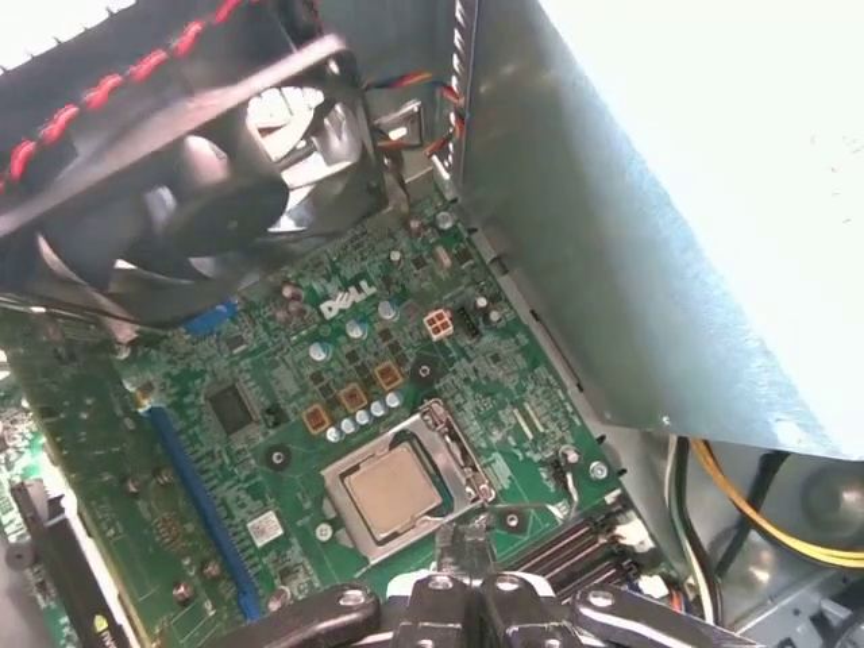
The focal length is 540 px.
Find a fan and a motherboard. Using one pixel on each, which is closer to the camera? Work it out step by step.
Fan: at (169, 199), depth ~ 13.3 cm
Motherboard: at (274, 451), depth ~ 23.6 cm
Compare the depths: 13.3 < 23.6
Answer: fan
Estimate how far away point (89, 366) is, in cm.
20.8
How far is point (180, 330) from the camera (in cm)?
24.4
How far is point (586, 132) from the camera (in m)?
0.12
